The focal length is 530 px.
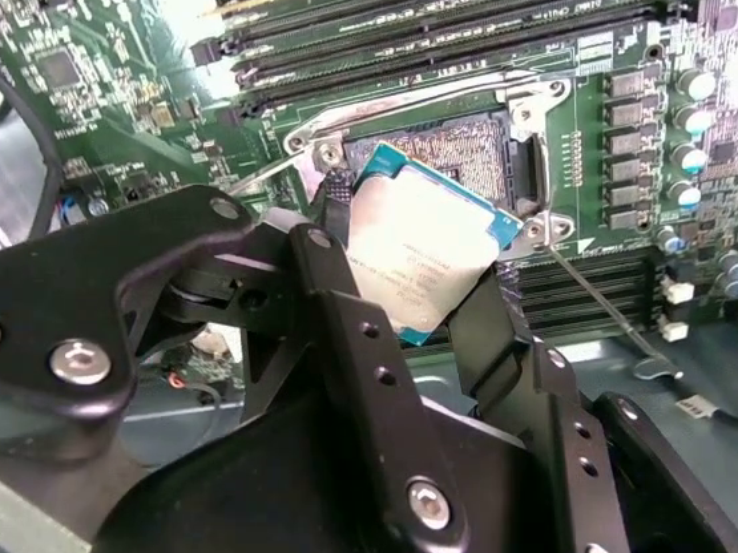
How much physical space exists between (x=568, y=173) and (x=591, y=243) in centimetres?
3.4

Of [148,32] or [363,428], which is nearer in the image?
[363,428]

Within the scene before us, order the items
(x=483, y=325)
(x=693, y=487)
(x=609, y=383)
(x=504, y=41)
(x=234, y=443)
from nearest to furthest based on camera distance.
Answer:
(x=234, y=443), (x=693, y=487), (x=483, y=325), (x=504, y=41), (x=609, y=383)

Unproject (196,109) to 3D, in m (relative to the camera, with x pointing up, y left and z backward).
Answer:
(0.060, 0.062, -0.191)

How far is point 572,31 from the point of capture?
0.555ft

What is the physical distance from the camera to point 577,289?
224 millimetres

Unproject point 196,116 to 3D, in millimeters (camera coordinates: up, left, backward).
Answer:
(58, 63, -192)

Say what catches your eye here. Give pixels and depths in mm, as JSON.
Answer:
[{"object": "flat square silver-topped cpu", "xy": [426, 251], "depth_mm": 146}]

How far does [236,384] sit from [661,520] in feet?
0.704

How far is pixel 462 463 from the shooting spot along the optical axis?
79mm

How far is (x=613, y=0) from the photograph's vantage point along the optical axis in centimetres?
16.3

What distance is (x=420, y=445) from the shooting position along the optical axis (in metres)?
0.068

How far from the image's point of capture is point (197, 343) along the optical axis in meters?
0.246

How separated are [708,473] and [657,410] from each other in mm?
31

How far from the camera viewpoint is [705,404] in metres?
0.203

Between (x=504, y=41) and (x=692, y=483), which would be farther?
(x=504, y=41)

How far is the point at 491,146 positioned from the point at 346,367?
13.8 centimetres

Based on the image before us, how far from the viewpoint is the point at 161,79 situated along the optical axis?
186mm
